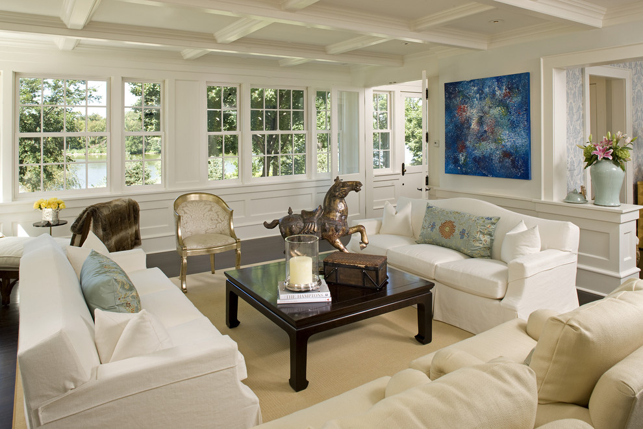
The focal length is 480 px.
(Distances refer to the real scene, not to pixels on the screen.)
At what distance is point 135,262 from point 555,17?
13.1 ft

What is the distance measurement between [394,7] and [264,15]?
1169 millimetres

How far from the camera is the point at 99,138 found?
19.6ft

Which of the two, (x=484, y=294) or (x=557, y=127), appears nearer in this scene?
(x=484, y=294)

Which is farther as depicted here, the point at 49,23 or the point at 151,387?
the point at 49,23

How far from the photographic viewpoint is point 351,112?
304 inches

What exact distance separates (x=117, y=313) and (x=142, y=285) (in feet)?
4.47

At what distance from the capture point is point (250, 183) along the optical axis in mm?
7047

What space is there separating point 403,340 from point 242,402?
1651mm

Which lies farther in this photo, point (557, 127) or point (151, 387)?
point (557, 127)

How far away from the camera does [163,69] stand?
244 inches

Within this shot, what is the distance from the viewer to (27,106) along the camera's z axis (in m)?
5.53

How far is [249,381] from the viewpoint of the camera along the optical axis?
2.93m

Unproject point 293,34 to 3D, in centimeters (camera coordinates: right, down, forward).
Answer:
(-31, -196, 524)

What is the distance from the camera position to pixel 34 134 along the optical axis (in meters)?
5.57

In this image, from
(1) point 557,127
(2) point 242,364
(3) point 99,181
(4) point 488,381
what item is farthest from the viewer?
(3) point 99,181

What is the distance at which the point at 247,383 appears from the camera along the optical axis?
2.91m

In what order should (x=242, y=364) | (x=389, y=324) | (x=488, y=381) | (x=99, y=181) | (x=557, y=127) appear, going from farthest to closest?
(x=99, y=181), (x=557, y=127), (x=389, y=324), (x=242, y=364), (x=488, y=381)

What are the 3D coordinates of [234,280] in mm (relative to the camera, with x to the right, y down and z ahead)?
(-646, 491, 3584)

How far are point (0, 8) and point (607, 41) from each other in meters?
5.41

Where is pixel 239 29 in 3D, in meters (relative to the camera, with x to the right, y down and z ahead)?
(-0.79, -1.78, 4.64)

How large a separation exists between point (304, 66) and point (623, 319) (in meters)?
6.40

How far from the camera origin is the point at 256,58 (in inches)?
266
